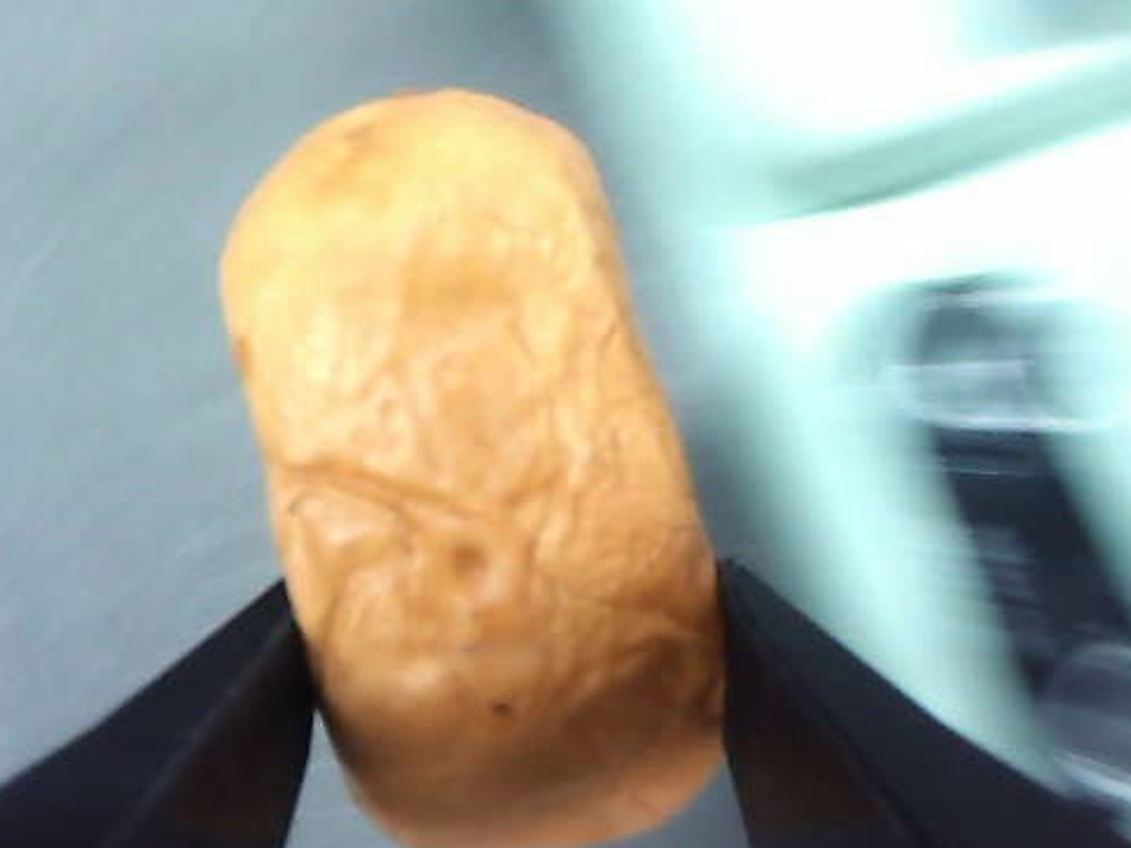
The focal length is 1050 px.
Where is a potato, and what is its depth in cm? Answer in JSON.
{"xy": [489, 538], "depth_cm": 10.5}
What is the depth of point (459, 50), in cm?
31.6
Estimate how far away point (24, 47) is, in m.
0.301
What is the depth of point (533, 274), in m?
0.112
